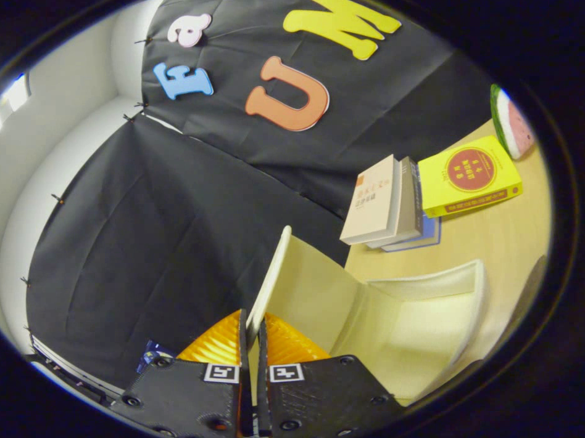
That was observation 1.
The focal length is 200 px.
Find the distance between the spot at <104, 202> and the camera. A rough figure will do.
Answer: Around 67 cm
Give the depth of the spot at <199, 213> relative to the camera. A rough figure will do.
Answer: Around 88 cm
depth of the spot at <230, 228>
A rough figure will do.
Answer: Around 91 cm
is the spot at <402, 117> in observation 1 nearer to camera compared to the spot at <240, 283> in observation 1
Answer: Yes
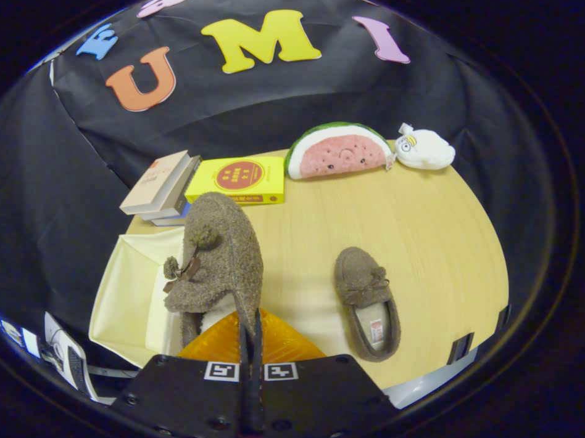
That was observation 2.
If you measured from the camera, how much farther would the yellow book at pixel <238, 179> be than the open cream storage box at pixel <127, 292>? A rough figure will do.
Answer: Around 24 cm
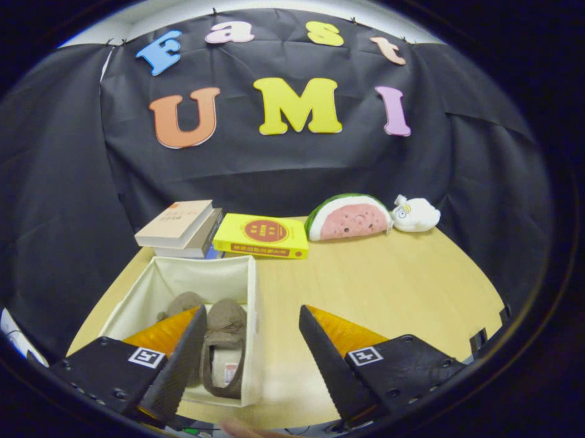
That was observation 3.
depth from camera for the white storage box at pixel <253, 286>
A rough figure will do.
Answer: Around 24 cm
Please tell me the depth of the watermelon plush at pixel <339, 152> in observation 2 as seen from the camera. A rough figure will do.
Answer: Around 48 cm
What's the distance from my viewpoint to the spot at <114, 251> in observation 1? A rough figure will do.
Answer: Around 64 cm
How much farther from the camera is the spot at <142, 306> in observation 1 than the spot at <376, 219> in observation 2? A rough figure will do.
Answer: 19 cm
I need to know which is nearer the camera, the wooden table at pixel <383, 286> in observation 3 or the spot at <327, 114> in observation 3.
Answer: The wooden table at pixel <383, 286> in observation 3
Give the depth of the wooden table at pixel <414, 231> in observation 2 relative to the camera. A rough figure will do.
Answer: Around 40 cm
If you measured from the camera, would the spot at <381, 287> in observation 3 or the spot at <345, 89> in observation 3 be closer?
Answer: The spot at <381, 287> in observation 3
